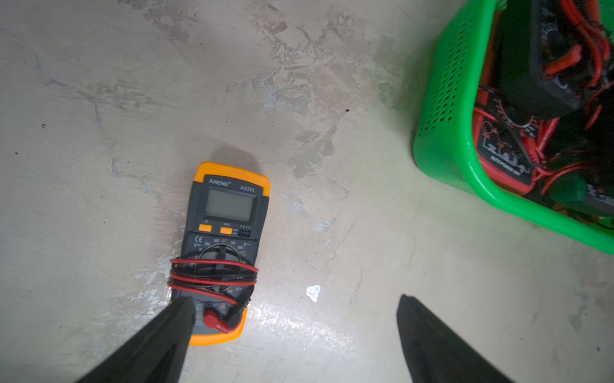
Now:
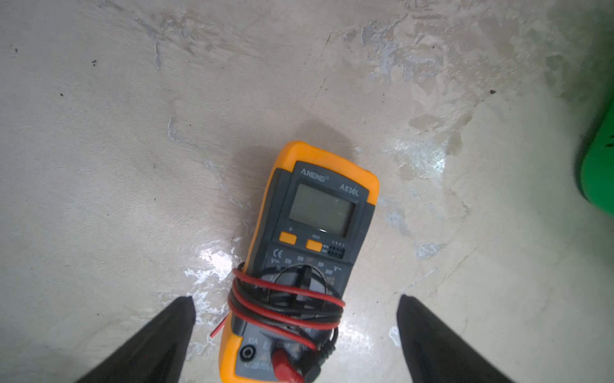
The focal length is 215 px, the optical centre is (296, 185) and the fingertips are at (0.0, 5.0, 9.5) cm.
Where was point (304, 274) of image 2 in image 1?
[220, 251]
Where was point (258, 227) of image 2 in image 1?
[184, 225]
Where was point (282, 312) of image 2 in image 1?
[206, 277]
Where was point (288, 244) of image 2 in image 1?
[206, 232]
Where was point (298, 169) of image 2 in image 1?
[207, 180]
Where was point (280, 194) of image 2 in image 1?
[196, 199]
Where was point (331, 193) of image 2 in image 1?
[235, 193]
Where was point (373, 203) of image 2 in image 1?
[267, 195]
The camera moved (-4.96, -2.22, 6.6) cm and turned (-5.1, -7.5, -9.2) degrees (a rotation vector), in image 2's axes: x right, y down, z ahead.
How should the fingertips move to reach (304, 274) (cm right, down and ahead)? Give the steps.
Same point in image 1: (220, 251)
Lens distortion: small
With the camera's turn undone = (220, 251) rotated by (5.1, 7.5, 9.2) degrees = (244, 219)
Parallax in x = 244 - 304 = -60 px
Pixels from centre = 244 - 296 = -52 px
Depth = (focal length * move right - pixels from centre * move ahead) / parallax = (215 * (-4.96) - (-52) * 6.6) / (-60) = (-1066.4 - (-343.2)) / (-60) = -723.2 / (-60) = 12.1 cm
Right of the camera ~ 0.4 cm
Down from the camera ~ 4.7 cm
From the fingertips = (right, down, depth) - fingertips = (0.4, 4.7, 12.1) - (0.0, 5.0, 9.5) = (0.4, -0.3, 2.6) cm
Between the fingers? no
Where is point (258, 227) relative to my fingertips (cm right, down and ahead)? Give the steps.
Same point in image 1: (184, 225)
Lens distortion: small
With the camera's turn undone = (184, 225) rotated by (5.1, 7.5, 9.2) degrees = (215, 189)
Parallax in x = 215 - 258 = -43 px
Pixels from centre = 215 - 296 = -81 px
Depth = (focal length * move right - pixels from centre * move ahead) / parallax = (215 * (-4.96) - (-81) * 6.6) / (-43) = (-1066.4 - (-534.6)) / (-43) = -531.8 / (-43) = 12.4 cm
Right of the camera ~ -2.2 cm
Down from the camera ~ 2.2 cm
From the fingertips = (right, down, depth) - fingertips = (-2.2, 2.2, 12.4) - (0.0, 5.0, 9.5) = (-2.2, -2.8, 2.9) cm
Between the fingers? no
